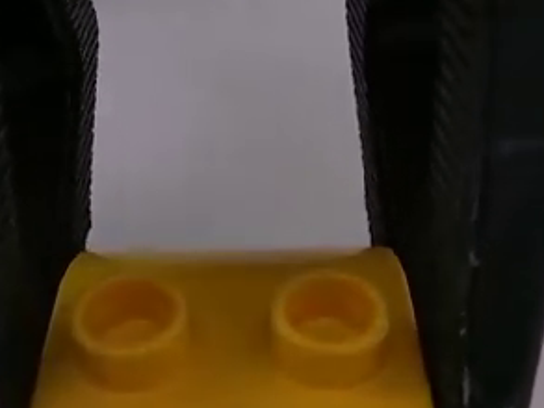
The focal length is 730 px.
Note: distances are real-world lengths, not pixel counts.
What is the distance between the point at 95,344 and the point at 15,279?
0.034 feet

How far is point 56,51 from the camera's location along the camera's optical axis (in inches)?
3.61

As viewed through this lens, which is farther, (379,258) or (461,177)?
(379,258)

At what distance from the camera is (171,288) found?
7.1 centimetres

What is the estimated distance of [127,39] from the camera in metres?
0.235

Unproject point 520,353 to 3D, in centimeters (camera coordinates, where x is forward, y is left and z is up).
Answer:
(5.7, -2.0, -1.2)

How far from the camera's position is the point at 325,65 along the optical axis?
0.716 feet

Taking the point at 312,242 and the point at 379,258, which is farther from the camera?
the point at 312,242

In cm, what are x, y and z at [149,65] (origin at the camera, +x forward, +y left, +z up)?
(22.1, 3.7, 4.0)

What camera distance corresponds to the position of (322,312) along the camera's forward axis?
6.9 centimetres

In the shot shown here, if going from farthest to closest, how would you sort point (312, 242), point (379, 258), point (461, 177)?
point (312, 242) → point (379, 258) → point (461, 177)

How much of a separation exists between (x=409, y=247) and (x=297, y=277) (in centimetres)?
1.4

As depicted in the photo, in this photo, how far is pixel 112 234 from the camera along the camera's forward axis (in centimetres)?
16.2

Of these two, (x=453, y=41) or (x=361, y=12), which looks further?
(x=361, y=12)

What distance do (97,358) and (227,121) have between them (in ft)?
0.457

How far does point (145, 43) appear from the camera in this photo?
0.761 ft

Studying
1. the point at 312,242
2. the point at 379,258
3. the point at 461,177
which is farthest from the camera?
the point at 312,242

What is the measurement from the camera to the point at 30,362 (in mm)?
61

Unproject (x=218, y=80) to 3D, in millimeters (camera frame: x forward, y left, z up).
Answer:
(214, 16, 35)

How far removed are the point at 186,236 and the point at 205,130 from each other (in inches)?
1.67

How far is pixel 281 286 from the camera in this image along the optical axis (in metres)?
0.074
